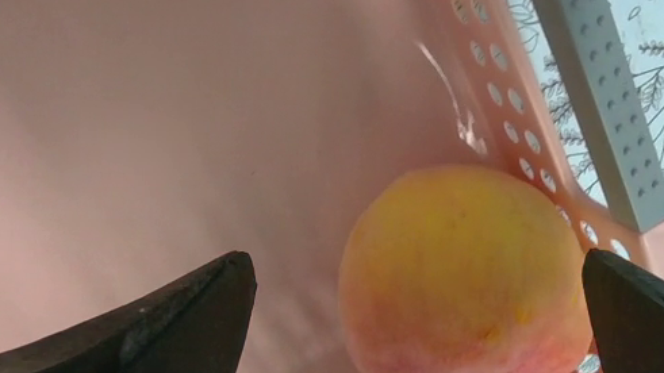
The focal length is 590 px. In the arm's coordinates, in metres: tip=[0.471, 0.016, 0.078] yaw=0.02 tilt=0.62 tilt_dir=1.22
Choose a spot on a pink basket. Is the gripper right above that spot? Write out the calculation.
Pink basket: pixel (169, 45)
Going straight down, the gripper lands at: (401, 237)
Offset right in the image ≈ -0.063 m
Offset up in the image ≈ 0.052 m
Image right, in the arm's axes = (cos(yaw), sin(yaw)) = (cos(0.02), sin(0.02)) = (1.000, 0.020)
Image up, in the arm's axes = (-sin(yaw), cos(yaw)) = (-0.020, 1.000)
Move = offset right × image right + offset up × image up = -0.063 × (1.000, 0.020) + 0.052 × (-0.020, 1.000) = (-0.064, 0.051) m
Target = tip + move = (0.471, 0.016) + (-0.064, 0.051) = (0.407, 0.067) m
Distance to move = √((-0.064)² + 0.051²) = 0.082 m
Lined up (within 0.02 m)? 0.082 ≥ 0.02, so no
